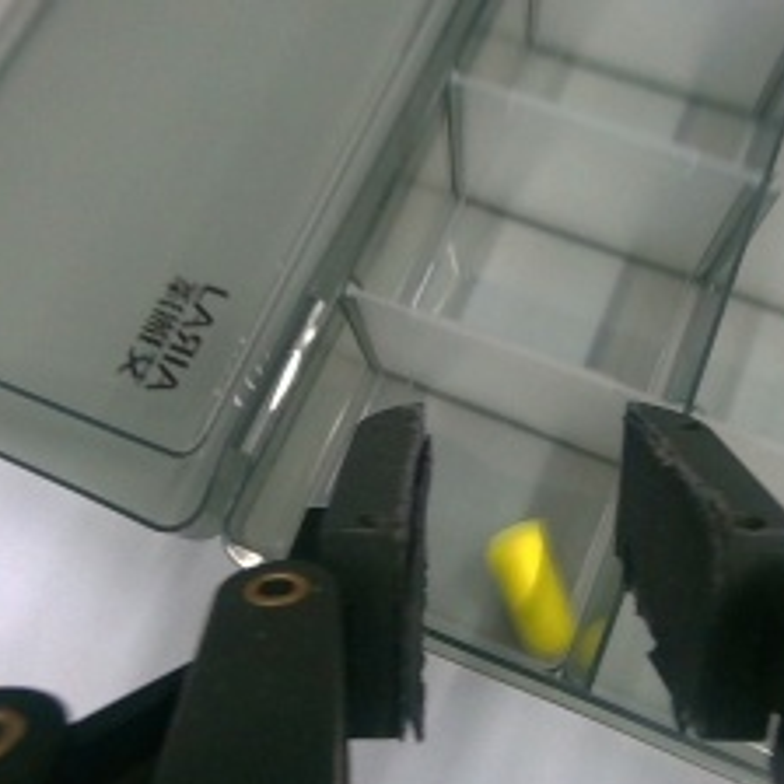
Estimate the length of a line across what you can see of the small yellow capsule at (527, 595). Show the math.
Real span ≈ 1.3 cm
Opposite edges: (506, 604), (565, 581)
Span in pixels = √((565 − 506)² + (604 − 581)²) = 63 px
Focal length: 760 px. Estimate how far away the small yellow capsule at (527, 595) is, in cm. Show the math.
Depth = focal length × real span / span in pixels = 760 × 1.3 / 63 = 15.7 cm
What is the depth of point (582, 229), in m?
0.179
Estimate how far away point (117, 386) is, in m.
0.164
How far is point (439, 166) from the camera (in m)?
0.176
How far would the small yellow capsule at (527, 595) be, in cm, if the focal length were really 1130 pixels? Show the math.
Depth = focal length × real span / span in pixels = 1130 × 1.3 / 63 = 23.3 cm
